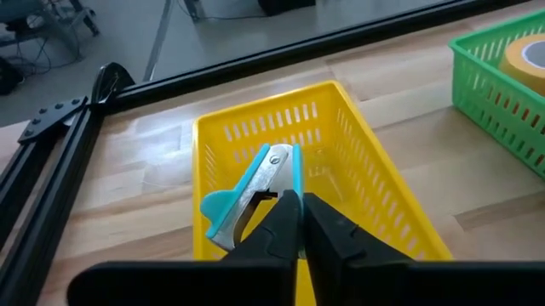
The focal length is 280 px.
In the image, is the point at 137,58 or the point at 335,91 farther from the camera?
the point at 137,58

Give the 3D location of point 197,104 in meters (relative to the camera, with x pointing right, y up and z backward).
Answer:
(-0.097, 0.063, -0.342)

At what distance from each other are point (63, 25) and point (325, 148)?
339.6cm

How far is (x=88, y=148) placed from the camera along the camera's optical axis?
31.8cm

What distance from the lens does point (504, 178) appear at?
0.213m

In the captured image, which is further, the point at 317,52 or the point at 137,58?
the point at 137,58

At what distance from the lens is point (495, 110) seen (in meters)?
0.213

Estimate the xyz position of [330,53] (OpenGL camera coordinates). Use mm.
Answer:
(74, 134, -363)

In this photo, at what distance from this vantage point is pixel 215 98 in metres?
0.345

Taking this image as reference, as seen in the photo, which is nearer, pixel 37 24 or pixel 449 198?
pixel 449 198

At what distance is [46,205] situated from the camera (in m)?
0.266

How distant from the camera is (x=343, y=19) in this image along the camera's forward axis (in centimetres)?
218.6

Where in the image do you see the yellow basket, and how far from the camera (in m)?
[375, 182], 0.180 m

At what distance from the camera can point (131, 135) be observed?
325 mm

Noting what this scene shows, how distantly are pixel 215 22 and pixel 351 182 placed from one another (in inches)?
104.78

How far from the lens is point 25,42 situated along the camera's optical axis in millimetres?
2671

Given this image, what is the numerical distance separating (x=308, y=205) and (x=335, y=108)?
5.68 inches

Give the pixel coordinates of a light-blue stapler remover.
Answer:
(248, 191)

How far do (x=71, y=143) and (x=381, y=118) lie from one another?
13.39 inches
